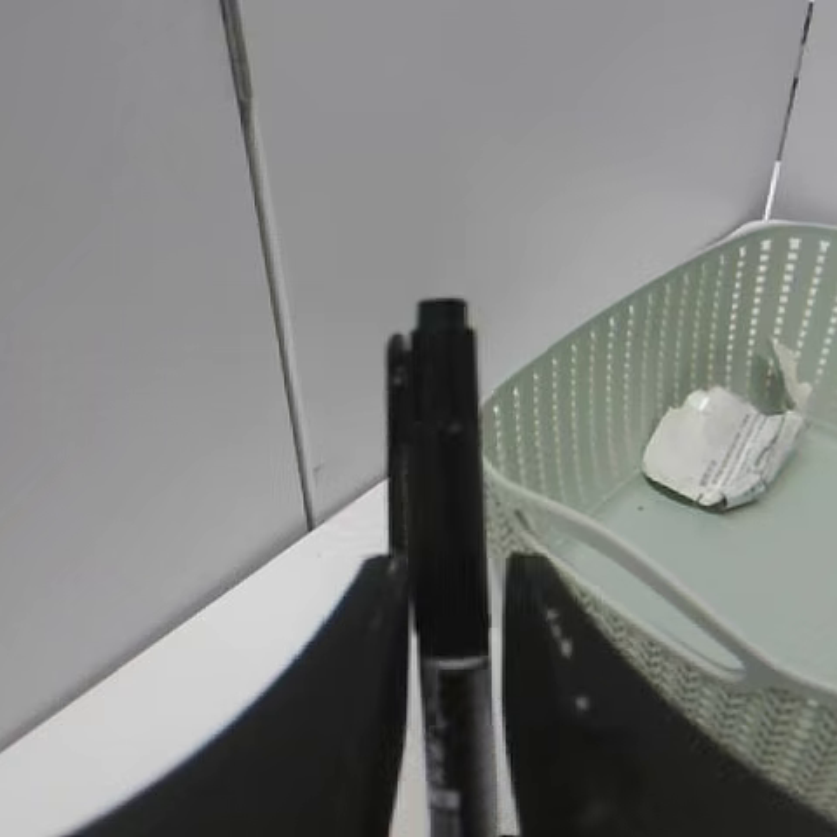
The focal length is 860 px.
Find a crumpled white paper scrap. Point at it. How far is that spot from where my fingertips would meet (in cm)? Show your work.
Where the fingertips would meet: pixel (451, 613), depth ≈ 12.0 cm
Crumpled white paper scrap: pixel (724, 450), depth ≈ 35.1 cm
Forward = object depth - fingertip depth = 35.1 - 12.0 = 23.1 cm
Right of the fingertips ≈ 11.6 cm
Down from the fingertips ≈ -0.6 cm
Straight-line distance = √(forward² + right² + down²) = √(23.1² + 11.6² + (-0.6)²) = 25.9 cm
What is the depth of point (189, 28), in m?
0.227
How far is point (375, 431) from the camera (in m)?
0.359
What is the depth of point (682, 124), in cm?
44.3
